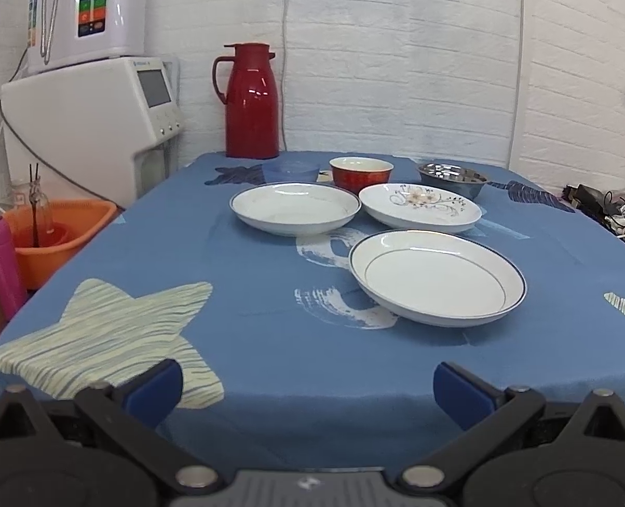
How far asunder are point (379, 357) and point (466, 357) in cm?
7.4

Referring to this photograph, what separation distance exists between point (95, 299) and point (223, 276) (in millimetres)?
138

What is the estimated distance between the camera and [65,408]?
0.077 meters

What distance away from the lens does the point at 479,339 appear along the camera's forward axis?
31.1cm

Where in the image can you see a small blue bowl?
(291, 171)

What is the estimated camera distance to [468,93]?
3.226ft

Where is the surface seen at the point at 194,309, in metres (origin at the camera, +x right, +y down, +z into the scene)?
(-0.108, 0.051, 0.342)

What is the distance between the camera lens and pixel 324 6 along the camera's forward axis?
2.912 feet

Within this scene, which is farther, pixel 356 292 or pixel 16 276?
pixel 16 276

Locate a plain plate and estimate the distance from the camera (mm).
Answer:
(295,208), 569 mm

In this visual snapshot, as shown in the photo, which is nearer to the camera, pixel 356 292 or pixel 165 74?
pixel 356 292

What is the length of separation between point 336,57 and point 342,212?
2.023ft

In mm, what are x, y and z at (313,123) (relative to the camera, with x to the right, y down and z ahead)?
(4, -358, 1027)

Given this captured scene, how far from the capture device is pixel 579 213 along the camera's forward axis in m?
0.681

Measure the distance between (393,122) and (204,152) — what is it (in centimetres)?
53.9

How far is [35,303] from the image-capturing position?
1.080 feet

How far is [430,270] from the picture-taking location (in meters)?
0.405

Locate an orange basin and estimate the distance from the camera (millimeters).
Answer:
(51,237), 727 millimeters

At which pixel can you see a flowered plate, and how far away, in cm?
(420, 206), 61.2 cm

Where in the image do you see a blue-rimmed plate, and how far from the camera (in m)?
[438,276], 0.398 m

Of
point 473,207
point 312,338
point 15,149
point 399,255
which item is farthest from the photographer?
point 15,149

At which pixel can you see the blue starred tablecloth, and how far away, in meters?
(259, 299), 0.363 meters

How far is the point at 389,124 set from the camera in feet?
3.371
